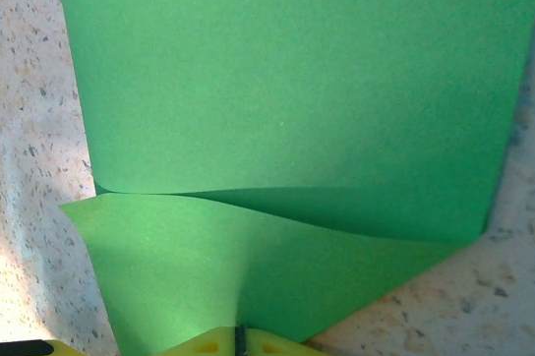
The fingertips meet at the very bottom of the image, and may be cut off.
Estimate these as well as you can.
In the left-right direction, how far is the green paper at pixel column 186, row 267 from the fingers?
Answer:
left by 1.4 centimeters
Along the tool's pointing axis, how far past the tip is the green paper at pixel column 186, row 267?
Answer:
1.4 centimeters
